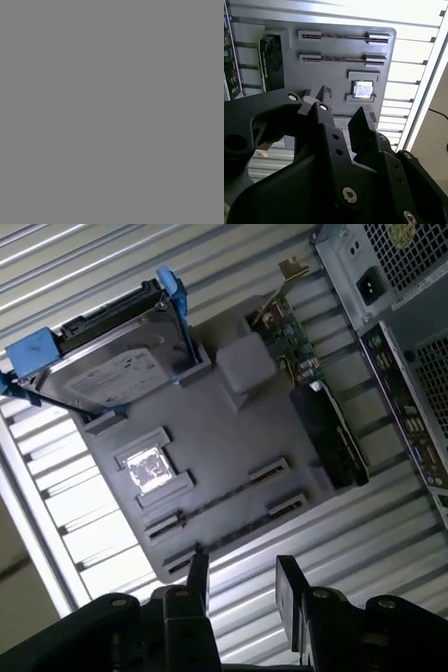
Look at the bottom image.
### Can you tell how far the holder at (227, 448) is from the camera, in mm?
Roughly 350 mm from the viewpoint.

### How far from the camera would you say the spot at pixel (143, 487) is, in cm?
It's roughly 33.8 cm from the lens.

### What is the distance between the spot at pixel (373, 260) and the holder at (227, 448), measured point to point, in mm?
About 200 mm, straight-line.

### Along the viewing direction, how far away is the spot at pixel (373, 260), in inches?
Looks like 11.9 in.

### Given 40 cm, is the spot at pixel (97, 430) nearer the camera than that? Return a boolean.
true

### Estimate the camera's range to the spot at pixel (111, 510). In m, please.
The depth is 0.356 m.

